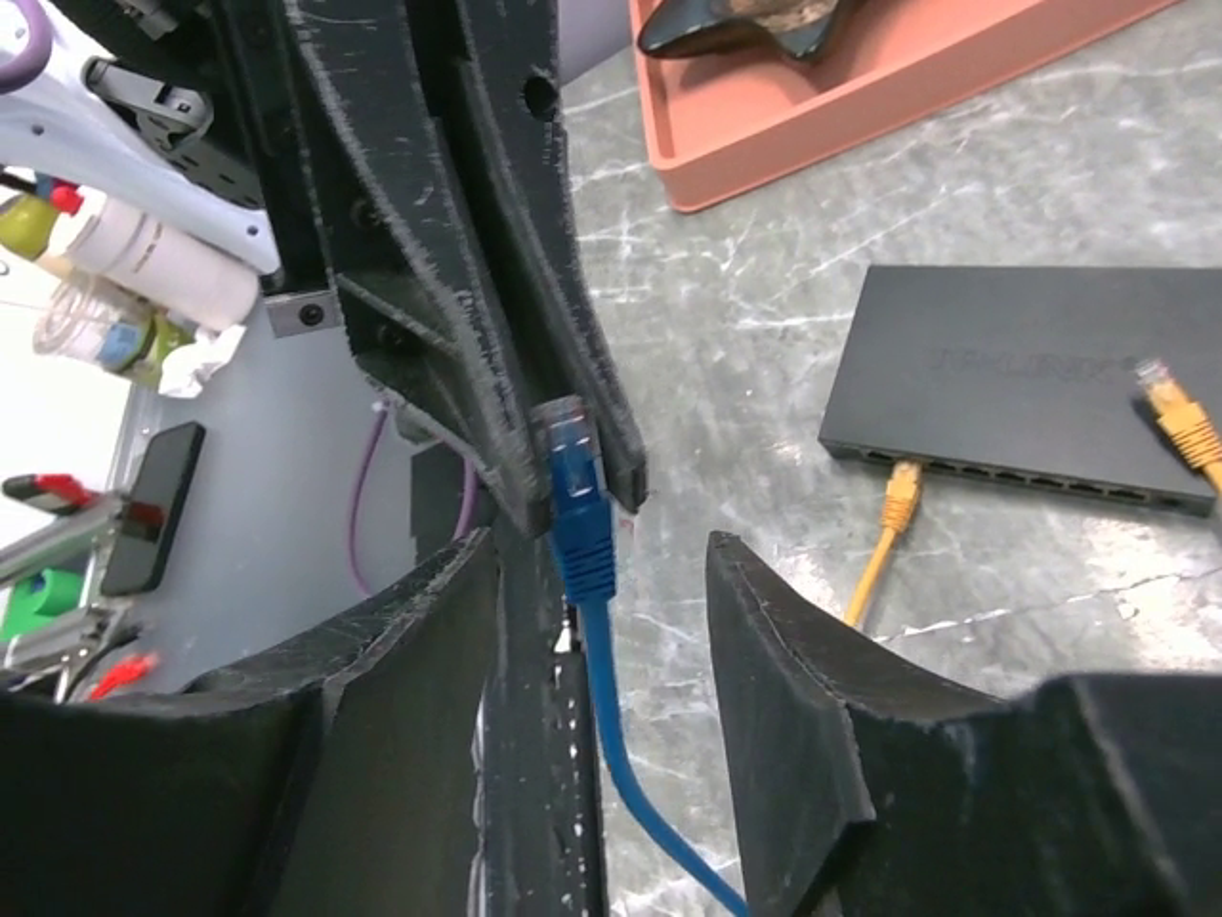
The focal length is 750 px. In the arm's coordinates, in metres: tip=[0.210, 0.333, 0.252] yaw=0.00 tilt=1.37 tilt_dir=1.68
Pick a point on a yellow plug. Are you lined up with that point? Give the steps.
Yellow plug: pixel (902, 497)
Going straight down, the gripper lands at: (598, 547)
Gap right in the picture ≈ 0.025 m
Gap up in the picture ≈ 0.087 m
Picture right, in the arm's axes = (cos(yaw), sin(yaw)) = (cos(0.00), sin(0.00)) = (1.000, 0.000)
Picture up, in the arm's axes = (-sin(yaw), cos(yaw)) = (0.000, 1.000)
Move = gap right · picture right + gap up · picture up = 0.025 · (1.000, 0.000) + 0.087 · (0.000, 1.000) = (0.025, 0.087) m
New position = tip + move = (0.210, 0.333) + (0.025, 0.087) = (0.235, 0.420) m
Distance to move = √(0.025² + 0.087²) = 0.091 m
Lined up (within 0.02 m)? 0.091 ≥ 0.02, so no
